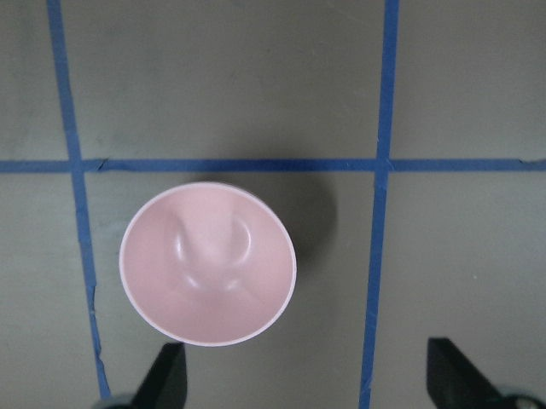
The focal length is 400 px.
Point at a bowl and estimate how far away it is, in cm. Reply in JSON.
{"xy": [207, 256], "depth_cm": 32.0}
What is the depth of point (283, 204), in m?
0.311
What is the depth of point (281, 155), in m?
0.300
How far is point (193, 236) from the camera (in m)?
0.316
